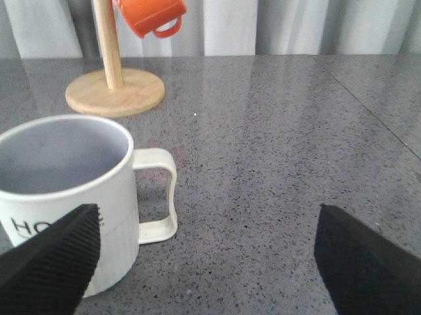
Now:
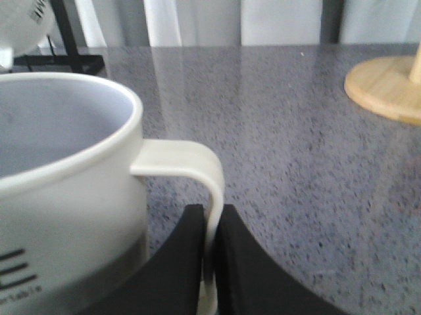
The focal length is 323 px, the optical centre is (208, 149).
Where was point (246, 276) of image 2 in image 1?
on the gripper
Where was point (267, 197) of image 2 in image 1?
out of view
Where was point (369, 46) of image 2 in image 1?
hidden
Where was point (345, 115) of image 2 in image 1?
[51, 112]
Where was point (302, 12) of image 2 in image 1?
[59, 34]
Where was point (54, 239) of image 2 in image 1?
out of view
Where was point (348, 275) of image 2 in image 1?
out of view
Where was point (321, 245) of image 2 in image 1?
out of view
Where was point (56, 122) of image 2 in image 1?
out of view
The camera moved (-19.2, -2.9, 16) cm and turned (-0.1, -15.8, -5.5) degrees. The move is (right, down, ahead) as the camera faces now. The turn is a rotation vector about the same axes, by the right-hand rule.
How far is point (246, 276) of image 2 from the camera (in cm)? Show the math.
Match in image 1: it moves with the camera, so can't triangulate
Estimated depth ≈ 7.0 cm
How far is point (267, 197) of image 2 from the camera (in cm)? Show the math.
Match in image 1: out of view, so can't triangulate
Estimated depth ≈ 21.0 cm
